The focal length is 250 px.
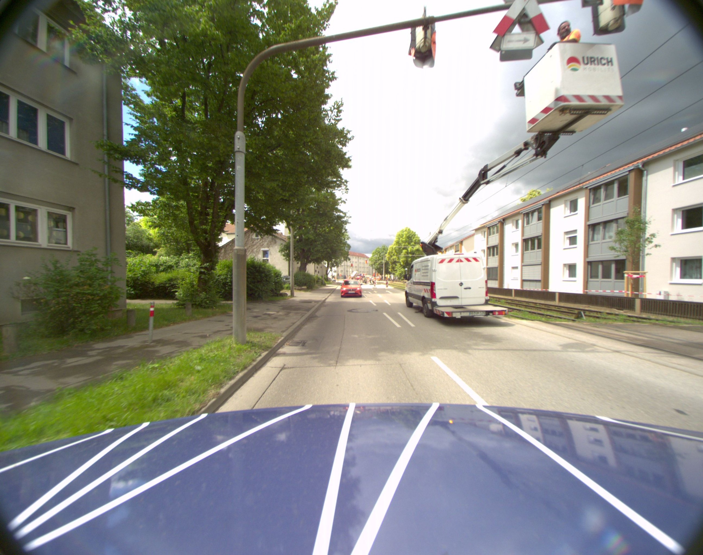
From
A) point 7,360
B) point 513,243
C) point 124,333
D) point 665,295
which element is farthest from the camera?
point 513,243

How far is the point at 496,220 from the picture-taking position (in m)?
30.8

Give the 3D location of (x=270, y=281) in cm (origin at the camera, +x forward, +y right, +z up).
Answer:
(1554, -517, -9)

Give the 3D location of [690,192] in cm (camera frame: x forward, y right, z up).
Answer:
(1263, 1725, 448)

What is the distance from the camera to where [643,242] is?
41.2ft

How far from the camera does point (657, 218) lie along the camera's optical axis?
14.0 m

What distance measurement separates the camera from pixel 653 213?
14.2 meters

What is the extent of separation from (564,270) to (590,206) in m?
5.32

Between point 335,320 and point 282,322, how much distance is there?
2.06 meters

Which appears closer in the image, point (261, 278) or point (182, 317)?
point (182, 317)

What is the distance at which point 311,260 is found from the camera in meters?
32.0

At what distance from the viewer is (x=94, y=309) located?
5306 millimetres

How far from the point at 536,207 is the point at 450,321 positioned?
73.7 feet

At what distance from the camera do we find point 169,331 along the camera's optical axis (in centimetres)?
709

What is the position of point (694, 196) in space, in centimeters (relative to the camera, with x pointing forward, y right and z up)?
(1244, 1721, 420)

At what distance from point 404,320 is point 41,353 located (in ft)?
29.7

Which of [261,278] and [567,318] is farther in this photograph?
[261,278]

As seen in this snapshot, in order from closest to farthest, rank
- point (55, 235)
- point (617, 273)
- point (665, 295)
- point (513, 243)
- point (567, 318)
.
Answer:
point (55, 235) → point (567, 318) → point (665, 295) → point (617, 273) → point (513, 243)

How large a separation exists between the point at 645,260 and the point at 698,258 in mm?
2194

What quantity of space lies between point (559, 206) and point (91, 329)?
94.6 feet

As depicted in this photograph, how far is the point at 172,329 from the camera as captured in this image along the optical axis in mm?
7241

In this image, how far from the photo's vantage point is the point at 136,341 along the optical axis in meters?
5.96

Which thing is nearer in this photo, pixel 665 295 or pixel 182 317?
pixel 182 317
